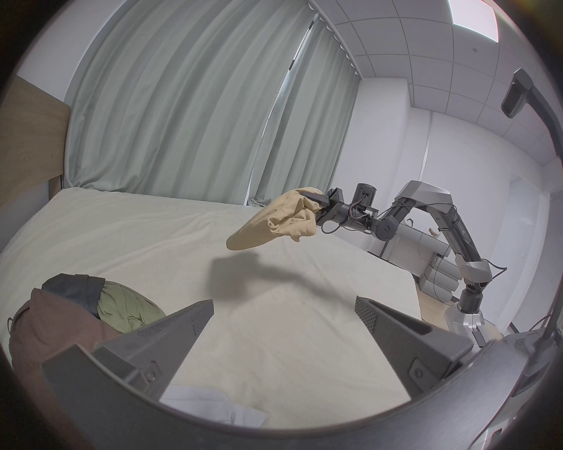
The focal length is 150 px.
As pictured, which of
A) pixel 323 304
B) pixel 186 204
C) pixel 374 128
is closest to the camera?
pixel 323 304

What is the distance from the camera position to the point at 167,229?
1.661 ft

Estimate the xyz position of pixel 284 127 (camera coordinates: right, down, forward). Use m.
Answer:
(0.034, -0.941, 1.319)

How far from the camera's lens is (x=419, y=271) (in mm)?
1910

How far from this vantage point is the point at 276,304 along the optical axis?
362mm

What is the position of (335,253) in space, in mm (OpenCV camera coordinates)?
(318, 168, 866)

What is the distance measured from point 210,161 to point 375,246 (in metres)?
2.596

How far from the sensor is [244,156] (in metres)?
1.219

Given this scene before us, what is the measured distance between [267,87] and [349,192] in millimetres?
1719

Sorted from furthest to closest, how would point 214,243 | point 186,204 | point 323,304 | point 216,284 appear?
point 186,204
point 214,243
point 323,304
point 216,284

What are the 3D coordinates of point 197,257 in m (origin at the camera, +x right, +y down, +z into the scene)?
(-0.259, 0.101, 0.430)

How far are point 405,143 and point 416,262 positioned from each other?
2019 millimetres

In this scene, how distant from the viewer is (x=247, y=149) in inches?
47.34

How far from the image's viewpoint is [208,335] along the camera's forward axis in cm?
22.4

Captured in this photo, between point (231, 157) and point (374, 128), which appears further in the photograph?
point (374, 128)

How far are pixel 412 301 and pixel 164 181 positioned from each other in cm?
161.5

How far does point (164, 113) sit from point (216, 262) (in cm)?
102.4

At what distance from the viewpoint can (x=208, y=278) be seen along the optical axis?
36.5cm

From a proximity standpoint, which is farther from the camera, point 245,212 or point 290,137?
point 290,137

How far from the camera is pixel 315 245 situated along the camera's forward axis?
906 mm

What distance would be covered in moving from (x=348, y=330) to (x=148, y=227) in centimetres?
73.9

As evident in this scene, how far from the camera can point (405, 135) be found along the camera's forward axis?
190.4 centimetres

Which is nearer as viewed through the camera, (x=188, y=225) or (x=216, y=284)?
(x=216, y=284)
